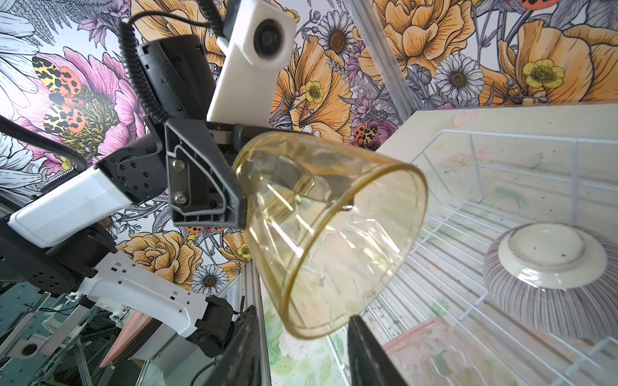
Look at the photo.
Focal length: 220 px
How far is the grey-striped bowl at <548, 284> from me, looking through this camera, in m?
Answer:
It's about 0.194 m away.
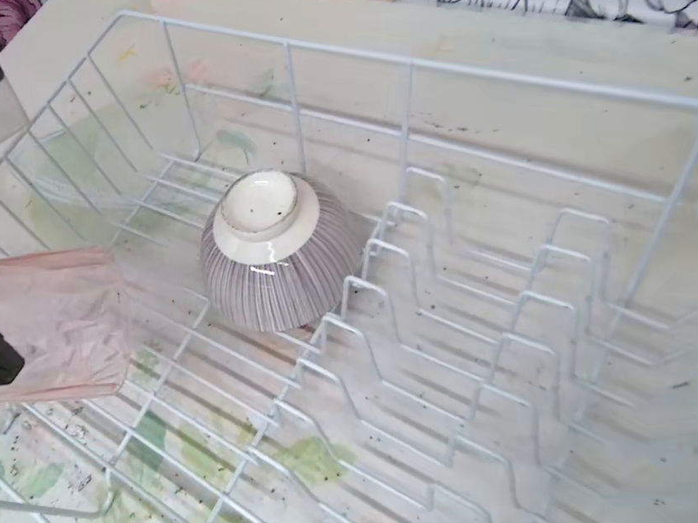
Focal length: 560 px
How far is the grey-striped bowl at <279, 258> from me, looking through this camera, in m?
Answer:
It's about 0.343 m away.
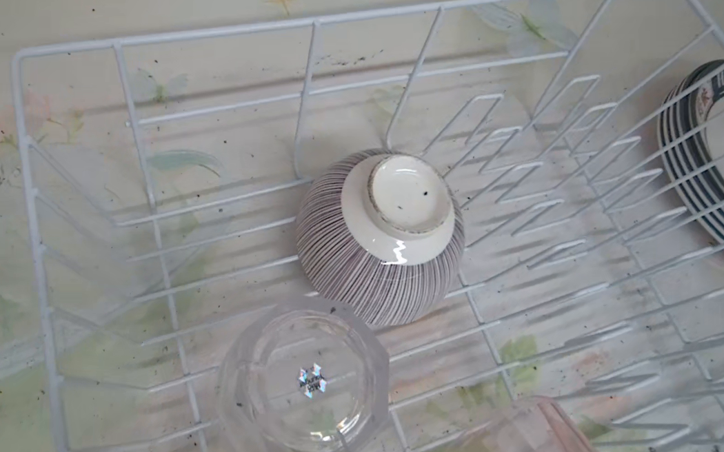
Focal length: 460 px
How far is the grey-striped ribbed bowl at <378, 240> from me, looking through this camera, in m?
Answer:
It's about 0.267 m away.
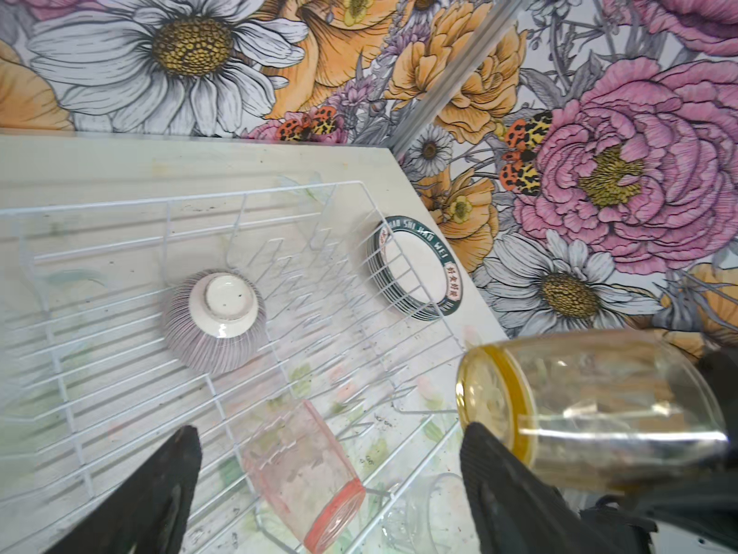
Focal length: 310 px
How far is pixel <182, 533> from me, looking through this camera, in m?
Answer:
It's about 0.082 m away.
